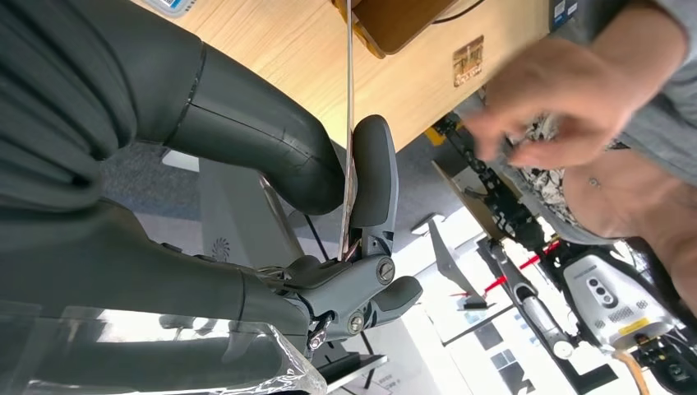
Question: Could you estimate how far the surface at (607, 265) is from the camera?
Answer: 1.52 m

Question: The surface at (243, 246) is how far from the surface at (645, 332)?
Answer: 1.62 m

Question: Need depth of the surface at (593, 264) from the camera.
Answer: 1.54 m

Question: Which is closest to the camera between the surface at (460, 343) and the surface at (334, 221)?
Answer: The surface at (334, 221)

Question: How far off is the surface at (645, 332) from whoever took this picture?
Answer: 1.43 m

Question: When you look at this photo, can you tell me which of the two, the surface at (243, 246) or the surface at (639, 332), is positioned farther away from the camera that took it?
Answer: The surface at (639, 332)

Question: The surface at (593, 264) is how far from the surface at (639, 332)?
Answer: 0.30 m

